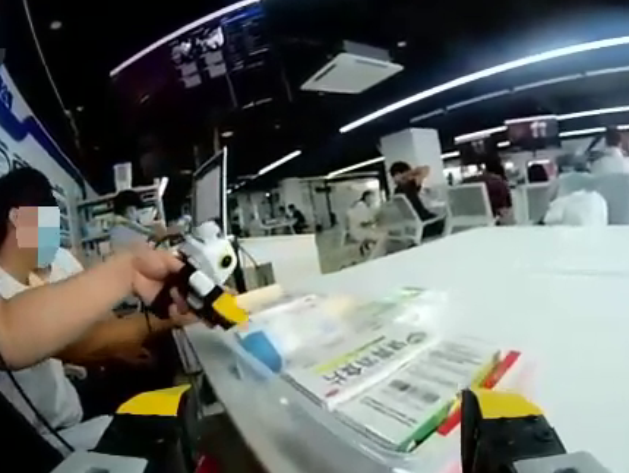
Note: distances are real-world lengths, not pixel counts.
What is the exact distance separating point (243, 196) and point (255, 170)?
1.592ft

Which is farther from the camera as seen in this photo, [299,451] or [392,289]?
[392,289]

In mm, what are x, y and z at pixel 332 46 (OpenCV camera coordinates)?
(174, -2033, 2859)

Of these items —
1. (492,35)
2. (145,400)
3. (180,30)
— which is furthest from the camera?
(492,35)

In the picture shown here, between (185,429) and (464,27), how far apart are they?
12.160ft

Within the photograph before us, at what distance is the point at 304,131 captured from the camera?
4.897 m

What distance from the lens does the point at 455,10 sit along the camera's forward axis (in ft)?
7.313

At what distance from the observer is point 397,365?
0.637 ft

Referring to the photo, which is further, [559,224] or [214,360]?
[559,224]

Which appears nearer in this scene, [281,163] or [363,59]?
[363,59]

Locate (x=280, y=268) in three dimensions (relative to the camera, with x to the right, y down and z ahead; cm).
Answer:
(-24.2, 22.6, 217.5)

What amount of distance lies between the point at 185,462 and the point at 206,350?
37.7 cm

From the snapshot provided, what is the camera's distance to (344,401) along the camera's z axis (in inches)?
6.55

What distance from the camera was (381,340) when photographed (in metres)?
0.233

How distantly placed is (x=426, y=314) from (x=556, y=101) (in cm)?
515.9

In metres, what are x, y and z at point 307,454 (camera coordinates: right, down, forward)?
(-0.006, 0.155, 0.182)

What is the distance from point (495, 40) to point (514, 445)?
3995 mm

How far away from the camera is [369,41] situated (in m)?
2.866

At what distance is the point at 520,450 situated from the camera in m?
0.055

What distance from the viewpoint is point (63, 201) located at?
283.8 cm

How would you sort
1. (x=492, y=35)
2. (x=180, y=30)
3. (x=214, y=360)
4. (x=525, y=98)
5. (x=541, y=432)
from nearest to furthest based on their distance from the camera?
(x=541, y=432) → (x=214, y=360) → (x=180, y=30) → (x=492, y=35) → (x=525, y=98)

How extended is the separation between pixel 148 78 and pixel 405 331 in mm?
1040

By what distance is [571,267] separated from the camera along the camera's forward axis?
44.0 cm
